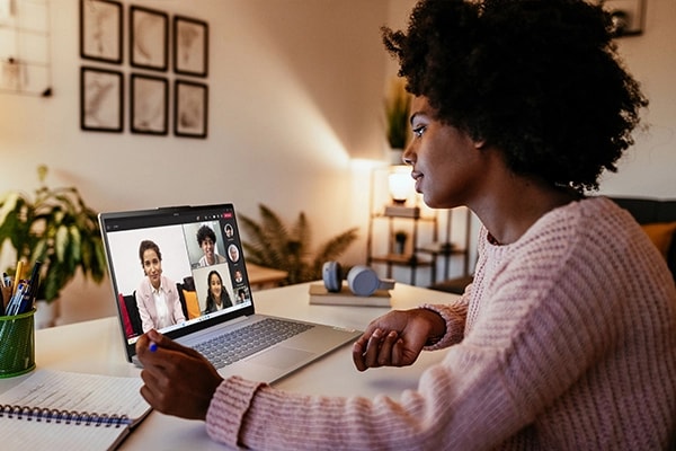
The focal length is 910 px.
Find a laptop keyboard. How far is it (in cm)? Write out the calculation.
Position in the image: (248, 341)
Edges: (203, 354), (313, 326)
Span in pixels = √((313 - 203)² + (354 - 326)²) = 114 px
Actual span ≈ 21.6 cm
Distance from the camera = focal length · actual span / span in pixels = 910 · 21.6 / 114 = 172.4 cm
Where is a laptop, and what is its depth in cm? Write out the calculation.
Position in the image: (197, 286)
Edges: (98, 217), (305, 363)
Span in pixels = √((305 - 98)² + (363 - 217)²) = 253 px
Actual span ≈ 48.0 cm
Distance from the camera = focal length · actual span / span in pixels = 910 · 48.0 / 253 = 172.6 cm
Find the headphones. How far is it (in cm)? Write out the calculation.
Position in the image: (354, 280)
Edges: (322, 274), (393, 285)
Span in pixels = √((393 - 322)² + (285 - 274)²) = 72 px
Actual span ≈ 16.5 cm
Distance from the camera = focal length · actual span / span in pixels = 910 · 16.5 / 72 = 208.5 cm
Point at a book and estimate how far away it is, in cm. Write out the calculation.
Position in the image: (347, 297)
Edges: (309, 292), (389, 300)
Span in pixels = √((389 - 309)² + (300 - 292)²) = 80 px
Actual span ≈ 18.4 cm
Distance from the camera = focal length · actual span / span in pixels = 910 · 18.4 / 80 = 209.3 cm
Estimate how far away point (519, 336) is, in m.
1.27
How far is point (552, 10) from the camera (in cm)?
139.2
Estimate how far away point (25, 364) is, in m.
1.58
